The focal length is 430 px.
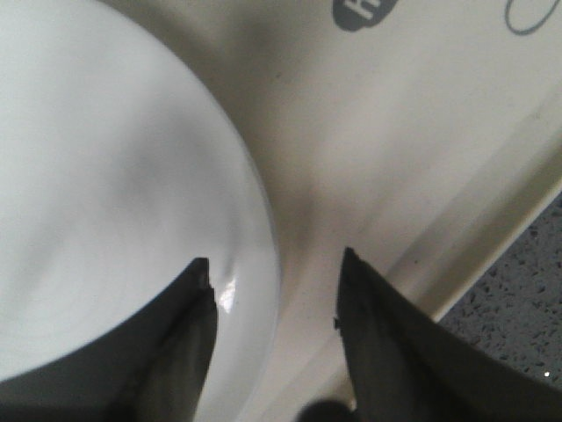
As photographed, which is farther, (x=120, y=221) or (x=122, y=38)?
(x=120, y=221)

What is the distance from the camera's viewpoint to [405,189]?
0.145m

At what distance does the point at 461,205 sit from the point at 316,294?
58 millimetres

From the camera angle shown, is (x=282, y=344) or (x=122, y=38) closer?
(x=122, y=38)

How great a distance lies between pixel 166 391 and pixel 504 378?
56 millimetres

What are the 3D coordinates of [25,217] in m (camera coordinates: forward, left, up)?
(0.148, 0.087, -0.009)

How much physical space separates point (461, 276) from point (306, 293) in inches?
2.07

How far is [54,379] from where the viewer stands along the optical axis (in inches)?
2.56

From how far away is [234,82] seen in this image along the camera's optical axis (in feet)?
0.459

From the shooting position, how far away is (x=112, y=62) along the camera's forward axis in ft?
0.425

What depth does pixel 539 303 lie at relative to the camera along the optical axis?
15.1 centimetres

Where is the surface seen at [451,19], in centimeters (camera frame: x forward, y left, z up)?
(13.5, -5.3, 5.3)

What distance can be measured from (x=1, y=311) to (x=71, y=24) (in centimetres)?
10.3

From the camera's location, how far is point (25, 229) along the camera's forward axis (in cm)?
14.9

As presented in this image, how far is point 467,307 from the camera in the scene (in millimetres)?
152

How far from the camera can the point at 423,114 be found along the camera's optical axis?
140mm

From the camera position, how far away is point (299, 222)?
14.8 centimetres

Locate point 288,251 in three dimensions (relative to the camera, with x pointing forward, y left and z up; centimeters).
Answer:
(15.0, -0.2, -2.1)

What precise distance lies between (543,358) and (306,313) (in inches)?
3.37

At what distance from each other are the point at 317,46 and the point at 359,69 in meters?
0.015

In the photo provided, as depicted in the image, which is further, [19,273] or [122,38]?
[19,273]
